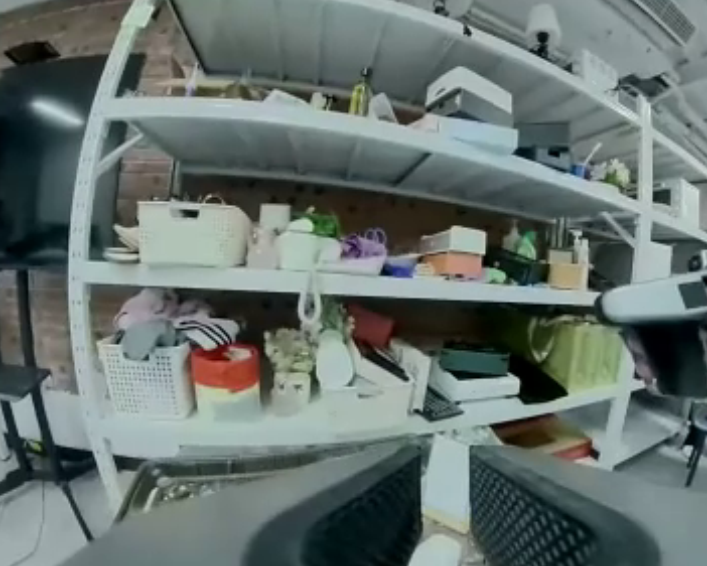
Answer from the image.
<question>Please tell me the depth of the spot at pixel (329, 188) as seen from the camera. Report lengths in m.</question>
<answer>roughly 1.397 metres</answer>
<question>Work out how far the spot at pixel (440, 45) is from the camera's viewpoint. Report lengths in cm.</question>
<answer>roughly 86.0 centimetres</answer>
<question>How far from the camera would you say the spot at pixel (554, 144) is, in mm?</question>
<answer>roughly 804 millimetres</answer>
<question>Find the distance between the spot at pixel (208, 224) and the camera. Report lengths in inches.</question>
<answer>roughly 28.7 inches</answer>
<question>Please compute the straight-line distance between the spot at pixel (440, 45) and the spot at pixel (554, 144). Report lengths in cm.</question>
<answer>roughly 51.7 centimetres</answer>
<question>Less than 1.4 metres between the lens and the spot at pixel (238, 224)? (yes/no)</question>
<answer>yes</answer>
